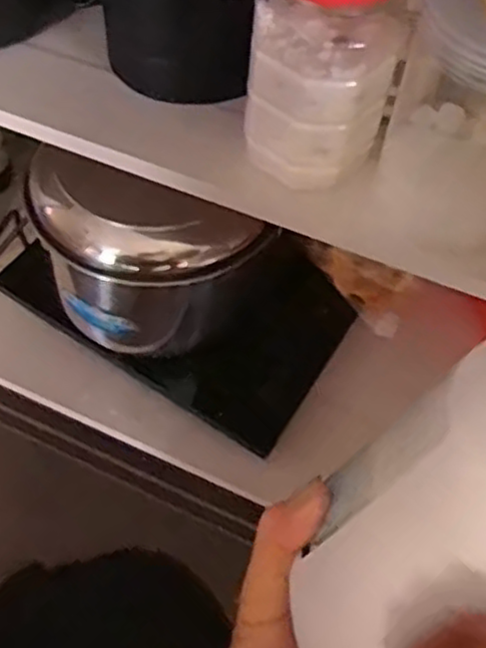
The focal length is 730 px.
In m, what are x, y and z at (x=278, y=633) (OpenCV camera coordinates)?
(0.013, 0.117, 0.298)

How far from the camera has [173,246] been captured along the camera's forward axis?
0.638 m

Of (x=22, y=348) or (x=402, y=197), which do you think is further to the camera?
(x=22, y=348)

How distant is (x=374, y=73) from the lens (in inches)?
16.32

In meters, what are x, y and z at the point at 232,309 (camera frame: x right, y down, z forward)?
(-0.012, -0.018, 0.778)

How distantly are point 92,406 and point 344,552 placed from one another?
555mm

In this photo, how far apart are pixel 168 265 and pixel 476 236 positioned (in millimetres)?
278

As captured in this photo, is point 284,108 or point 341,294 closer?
point 284,108

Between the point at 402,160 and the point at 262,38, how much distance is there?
11.7 centimetres

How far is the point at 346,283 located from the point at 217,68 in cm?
33.6

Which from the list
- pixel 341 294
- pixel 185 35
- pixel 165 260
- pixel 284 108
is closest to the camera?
pixel 284 108

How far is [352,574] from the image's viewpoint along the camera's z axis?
26.9 centimetres

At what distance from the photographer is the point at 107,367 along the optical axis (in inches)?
31.00

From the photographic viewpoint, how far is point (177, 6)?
46.8 centimetres

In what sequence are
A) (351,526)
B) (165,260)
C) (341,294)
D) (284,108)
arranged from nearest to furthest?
(351,526) < (284,108) < (165,260) < (341,294)

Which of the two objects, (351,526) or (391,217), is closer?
(351,526)

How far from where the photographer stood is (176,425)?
0.780 metres

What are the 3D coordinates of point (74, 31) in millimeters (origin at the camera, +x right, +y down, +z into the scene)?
(-138, -239, 567)

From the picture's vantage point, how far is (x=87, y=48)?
0.563 metres

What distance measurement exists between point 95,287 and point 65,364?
0.152 metres

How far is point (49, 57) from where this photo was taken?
0.548 metres

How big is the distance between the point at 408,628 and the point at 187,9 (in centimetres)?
39.2

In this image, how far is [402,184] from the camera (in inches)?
17.87
